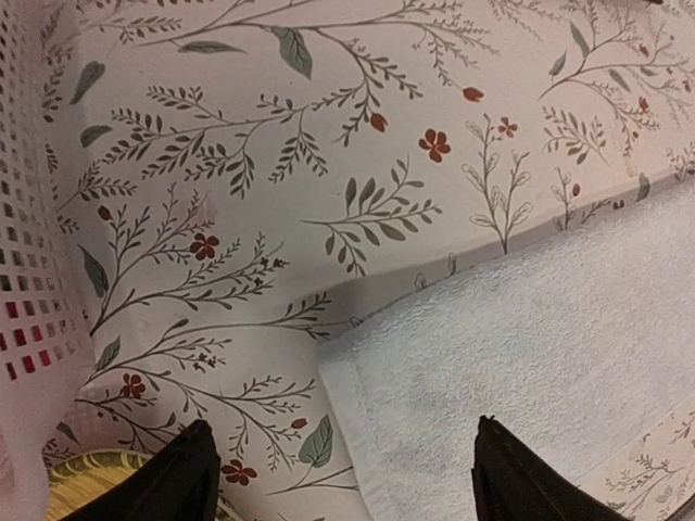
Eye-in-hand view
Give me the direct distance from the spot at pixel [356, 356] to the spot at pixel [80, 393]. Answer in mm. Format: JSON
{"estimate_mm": 167}
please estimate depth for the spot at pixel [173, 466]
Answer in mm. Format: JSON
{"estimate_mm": 68}
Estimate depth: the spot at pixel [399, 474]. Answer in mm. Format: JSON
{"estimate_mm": 177}
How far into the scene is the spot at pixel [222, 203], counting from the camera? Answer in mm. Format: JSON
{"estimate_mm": 176}
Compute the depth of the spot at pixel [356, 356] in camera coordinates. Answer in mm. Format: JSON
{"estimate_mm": 164}
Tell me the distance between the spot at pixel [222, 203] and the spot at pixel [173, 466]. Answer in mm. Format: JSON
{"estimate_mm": 132}
